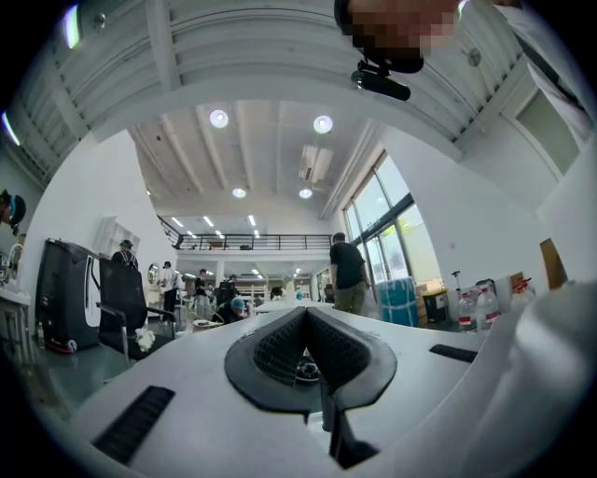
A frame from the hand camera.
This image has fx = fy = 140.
Operator: What's the camera's distance to the surface at (396,229)?
Robot: about 10.4 feet
Operator: how much further is the surface at (242,202) than the surface at (427,265) from the cam
Robot: about 12.0 feet
Operator: Tell me if the surface at (214,262) is beyond 26 feet from the camera. (Y/N)
Robot: N
Operator: Tell me whether the surface at (384,257) is closer to the camera than the surface at (395,295). (Y/N)
Robot: N
Operator: how far apart the surface at (396,229) and the surface at (427,265)
Robot: about 3.9 feet
